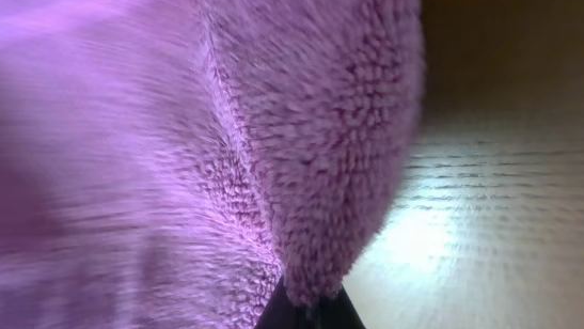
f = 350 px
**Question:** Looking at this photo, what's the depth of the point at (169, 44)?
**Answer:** Depth: 0.118 m.

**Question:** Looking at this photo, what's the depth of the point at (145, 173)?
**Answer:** Depth: 0.145 m.

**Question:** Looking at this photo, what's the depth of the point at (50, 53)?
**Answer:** Depth: 0.142 m.

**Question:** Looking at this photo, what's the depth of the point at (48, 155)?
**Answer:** Depth: 0.161 m.

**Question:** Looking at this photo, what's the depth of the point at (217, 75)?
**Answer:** Depth: 0.113 m.

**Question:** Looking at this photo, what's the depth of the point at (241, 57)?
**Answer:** Depth: 0.106 m.

